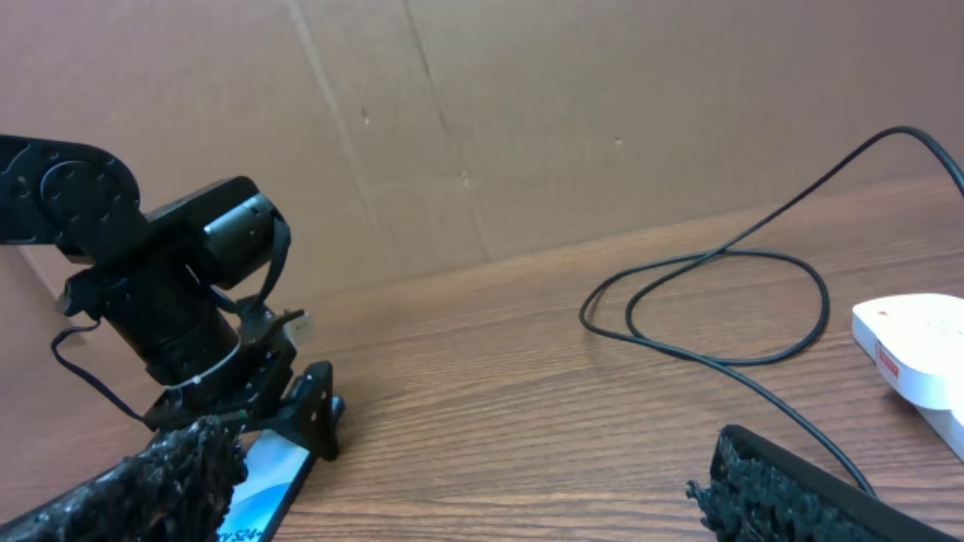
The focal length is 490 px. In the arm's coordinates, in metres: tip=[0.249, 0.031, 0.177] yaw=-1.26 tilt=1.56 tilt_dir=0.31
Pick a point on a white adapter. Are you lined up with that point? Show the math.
White adapter: at (909, 325)
Where the gripper would land if it went straight down: below the image
Offset right in the image ≈ 0.219 m
Offset up in the image ≈ 0.174 m
Image right, in the arm's axes = (cos(yaw), sin(yaw)) = (cos(-1.26), sin(-1.26)) = (0.306, -0.952)
Image up, in the arm's axes = (-sin(yaw), cos(yaw)) = (0.952, 0.306)
Move = offset right * image right + offset up * image up = 0.219 * (0.306, -0.952) + 0.174 * (0.952, 0.306) = (0.233, -0.155) m
Target = tip + move = (0.249, 0.031) + (0.233, -0.155) = (0.482, -0.124) m
Distance to move = sqrt(0.233^2 + (-0.155)^2) = 0.280 m
Lined up (within 0.02 m)? 0.280 >= 0.02, so no
